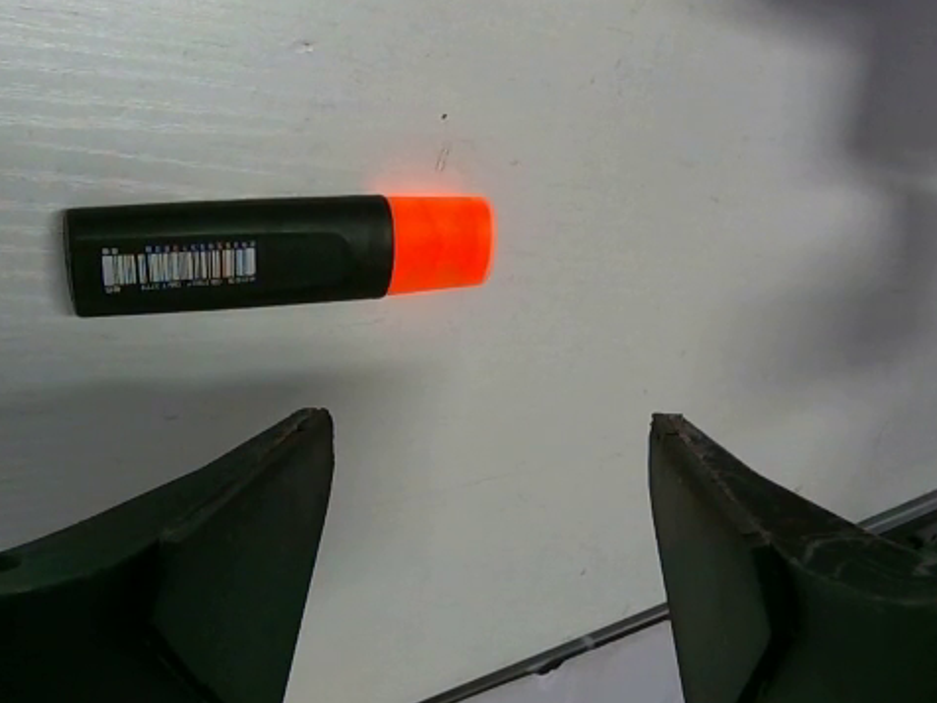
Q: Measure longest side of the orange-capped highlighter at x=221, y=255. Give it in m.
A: 0.105 meters
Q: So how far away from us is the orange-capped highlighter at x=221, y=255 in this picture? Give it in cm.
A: 17.6 centimeters
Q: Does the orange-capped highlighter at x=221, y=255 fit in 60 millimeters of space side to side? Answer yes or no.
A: yes
